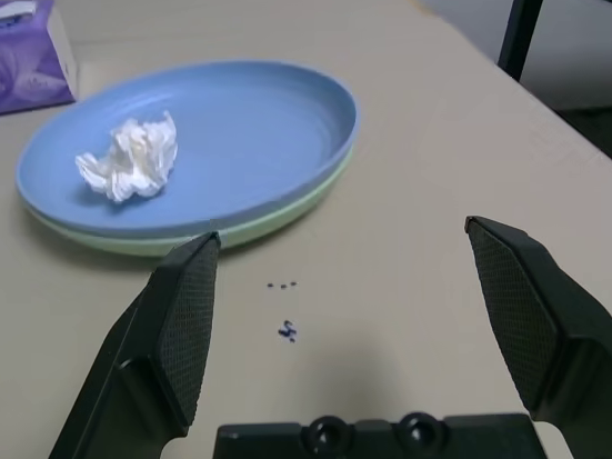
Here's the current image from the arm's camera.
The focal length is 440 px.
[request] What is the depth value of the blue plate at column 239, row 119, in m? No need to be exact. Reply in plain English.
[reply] The blue plate at column 239, row 119 lies at roughly 0.33 meters from the camera.
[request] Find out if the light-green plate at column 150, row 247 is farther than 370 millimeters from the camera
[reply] no
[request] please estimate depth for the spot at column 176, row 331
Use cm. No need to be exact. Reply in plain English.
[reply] The spot at column 176, row 331 lies at roughly 9 centimeters from the camera.
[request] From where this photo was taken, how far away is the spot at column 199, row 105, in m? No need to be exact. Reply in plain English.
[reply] From the viewpoint of this photo, the spot at column 199, row 105 is 0.34 meters away.
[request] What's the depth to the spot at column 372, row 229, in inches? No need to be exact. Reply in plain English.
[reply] In camera coordinates, the spot at column 372, row 229 has a depth of 10 inches.
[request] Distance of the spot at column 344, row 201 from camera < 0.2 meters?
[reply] no
